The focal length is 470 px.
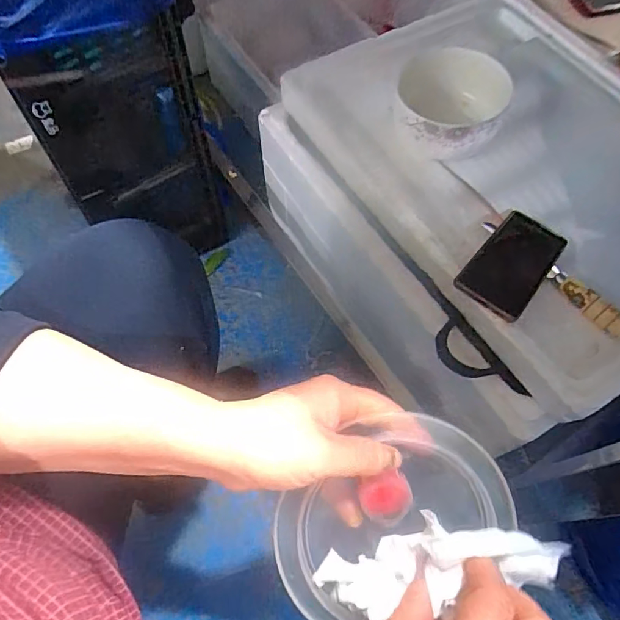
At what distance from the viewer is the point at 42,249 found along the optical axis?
3.349 feet

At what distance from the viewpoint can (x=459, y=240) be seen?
60.2 centimetres

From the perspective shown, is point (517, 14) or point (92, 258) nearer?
point (517, 14)

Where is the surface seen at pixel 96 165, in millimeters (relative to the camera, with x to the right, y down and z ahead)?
(-312, -211, 689)

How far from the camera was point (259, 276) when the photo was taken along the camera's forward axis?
38.21 inches

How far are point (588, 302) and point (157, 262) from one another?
840 millimetres

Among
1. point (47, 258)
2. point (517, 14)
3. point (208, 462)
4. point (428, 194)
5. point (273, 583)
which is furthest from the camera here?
point (47, 258)

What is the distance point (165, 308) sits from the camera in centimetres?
109.9

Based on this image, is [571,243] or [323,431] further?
[571,243]

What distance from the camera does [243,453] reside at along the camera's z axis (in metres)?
0.280

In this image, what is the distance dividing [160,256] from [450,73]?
2.238 ft

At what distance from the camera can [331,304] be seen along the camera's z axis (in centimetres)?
91.0

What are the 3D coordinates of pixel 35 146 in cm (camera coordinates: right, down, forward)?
(-65.2, -39.0, 112.3)

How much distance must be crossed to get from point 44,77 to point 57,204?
1.781 feet

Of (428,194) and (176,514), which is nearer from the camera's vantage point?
(428,194)

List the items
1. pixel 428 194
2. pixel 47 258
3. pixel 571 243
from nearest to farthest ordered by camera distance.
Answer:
pixel 571 243 → pixel 428 194 → pixel 47 258

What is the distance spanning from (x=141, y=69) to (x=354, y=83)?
0.348 m

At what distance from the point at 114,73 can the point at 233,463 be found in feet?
1.856

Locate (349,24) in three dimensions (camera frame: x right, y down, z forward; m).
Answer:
(0.101, -0.733, 1.212)

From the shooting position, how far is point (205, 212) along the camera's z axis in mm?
954

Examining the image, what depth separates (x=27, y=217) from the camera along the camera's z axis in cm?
101.9

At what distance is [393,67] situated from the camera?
784 millimetres

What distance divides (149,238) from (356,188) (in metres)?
0.564
